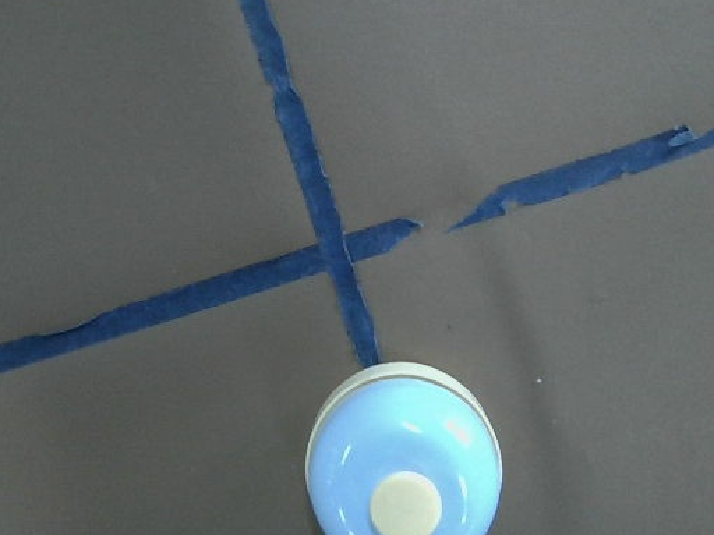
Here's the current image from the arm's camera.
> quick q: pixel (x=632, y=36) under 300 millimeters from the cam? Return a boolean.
true
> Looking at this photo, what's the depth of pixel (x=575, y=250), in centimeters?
21.7 centimeters
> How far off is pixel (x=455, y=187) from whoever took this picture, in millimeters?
218 millimeters
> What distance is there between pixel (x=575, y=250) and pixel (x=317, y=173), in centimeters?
9.1 centimeters
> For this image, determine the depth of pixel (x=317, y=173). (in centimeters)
22.1 centimeters
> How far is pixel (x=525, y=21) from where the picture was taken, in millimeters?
214 millimeters
